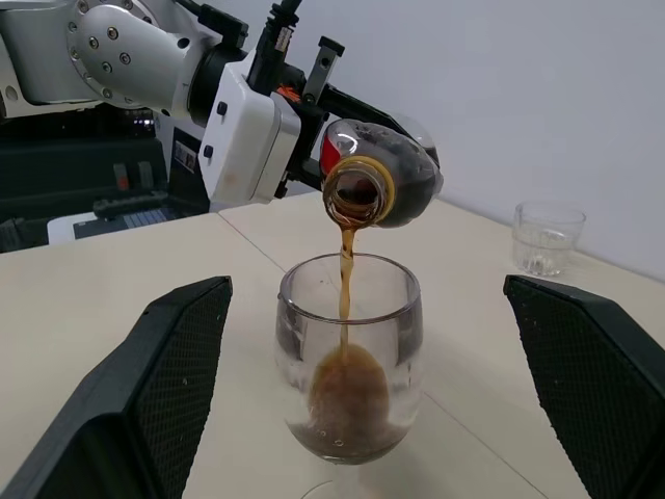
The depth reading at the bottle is 15.5 centimetres.
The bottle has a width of 5.1 centimetres.
